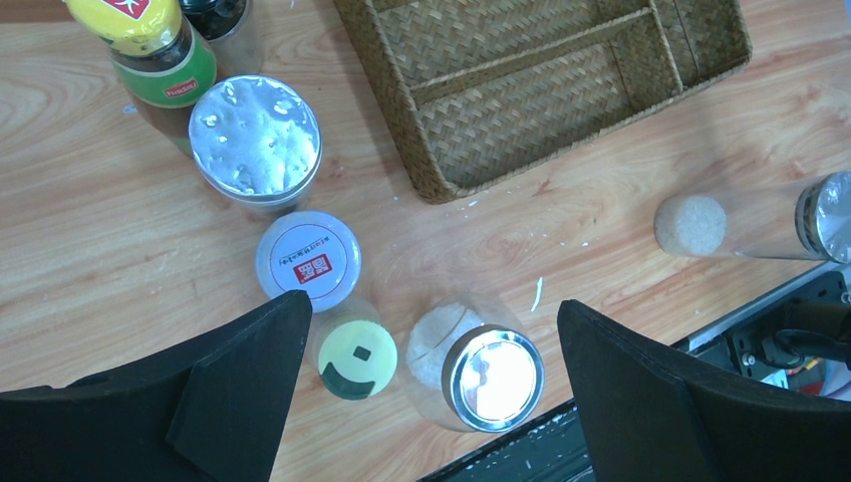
**Question:** The foil-lidded jar at x=255, y=138 sits on which side of the fingers, left or right?
a: right
b: left
**Answer:** b

**Question:** What distance is the yellow-capped bottle from the robot's fingertips?
a: 7cm
b: 14cm
**Answer:** b

**Question:** Where along the depth axis is the foil-lidded jar at x=255, y=138, counting from the camera?
a: 28cm
b: 13cm
c: 19cm
d: 41cm
**Answer:** c

